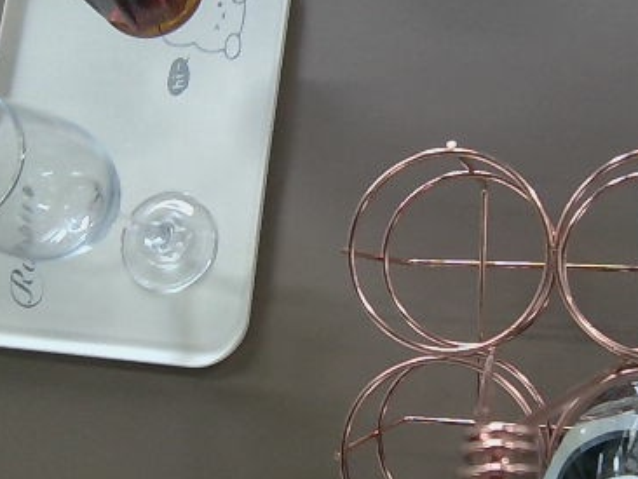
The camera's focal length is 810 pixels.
[request] what is distance of the plate @ (187, 124) to the camera
[mm] Say it as you would aloud.
[reply] Five hundred ninety-one millimetres
[request] How far back from the lens is point (178, 436)? [mm] Say it as you would aloud.
[reply] Five hundred forty-eight millimetres
[request] Is point (434, 279) further away from the camera than point (63, 176)? (Y/N)
[reply] Y
[request] Please compare point (40, 387) and point (577, 201) and say which is nearer to the camera.
[reply] Point (577, 201)
[request] Give the depth of point (237, 310) relative to the camera. [mm] Say it as you would aloud.
[reply] Five hundred fifty millimetres
